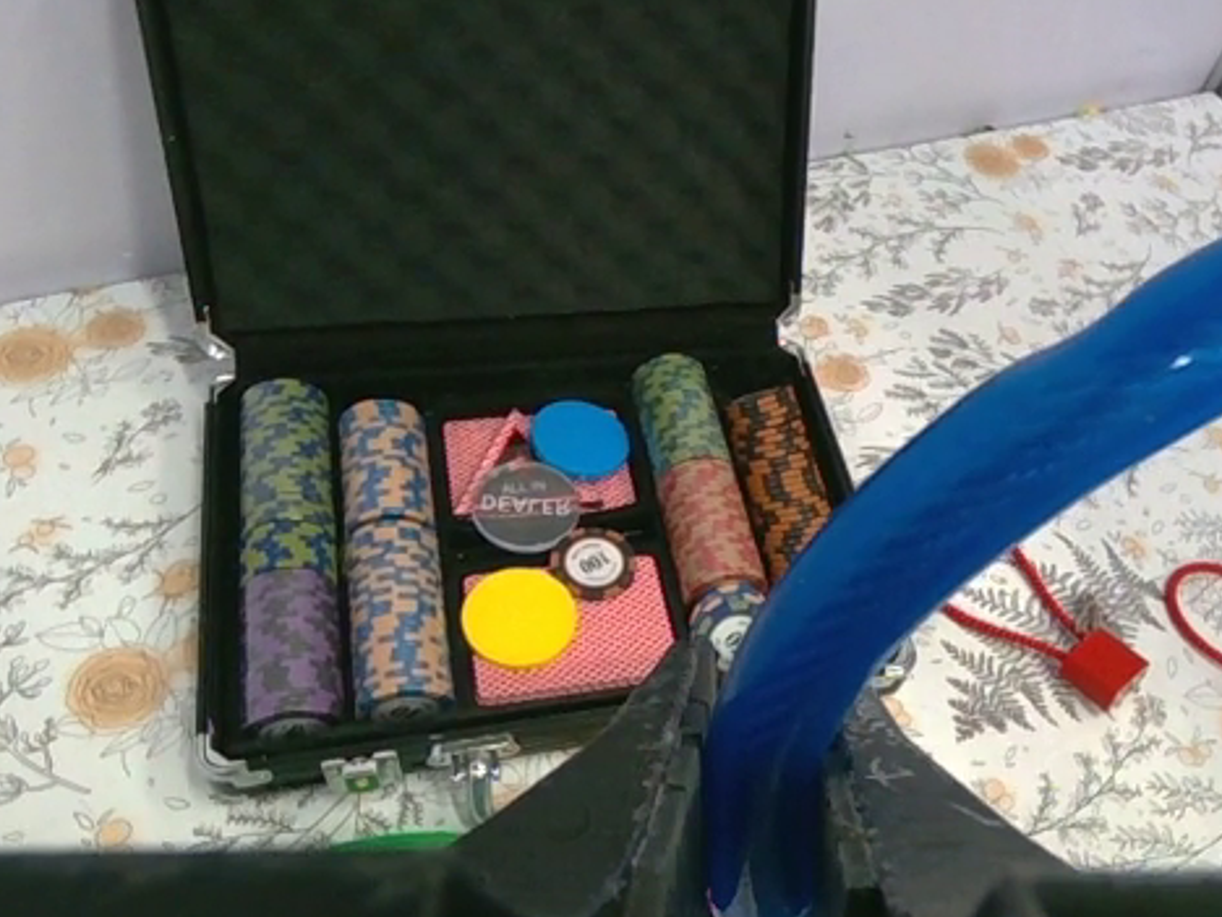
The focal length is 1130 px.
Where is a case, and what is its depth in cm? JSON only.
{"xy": [481, 74], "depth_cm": 52.0}
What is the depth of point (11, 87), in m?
0.508
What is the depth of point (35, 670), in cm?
47.0
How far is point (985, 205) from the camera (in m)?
0.777
